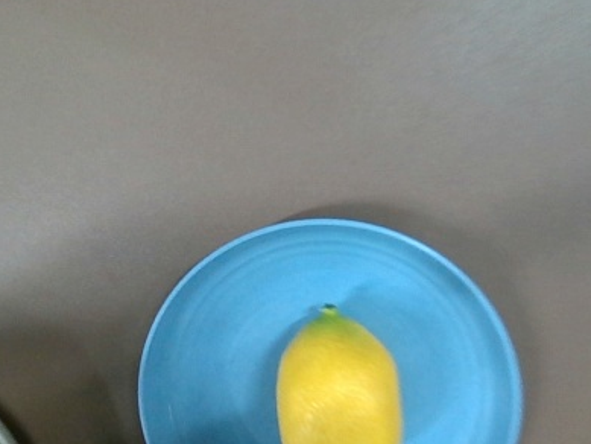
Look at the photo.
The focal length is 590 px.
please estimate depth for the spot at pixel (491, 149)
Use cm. Close to 29.4 cm.
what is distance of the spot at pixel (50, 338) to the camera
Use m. Depth: 0.337 m.
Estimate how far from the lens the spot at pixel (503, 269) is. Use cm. Somewhere near 30.1 cm.
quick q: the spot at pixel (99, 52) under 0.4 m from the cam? yes
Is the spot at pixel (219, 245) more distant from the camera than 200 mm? yes
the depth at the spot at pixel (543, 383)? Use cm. It's about 30.6 cm away.
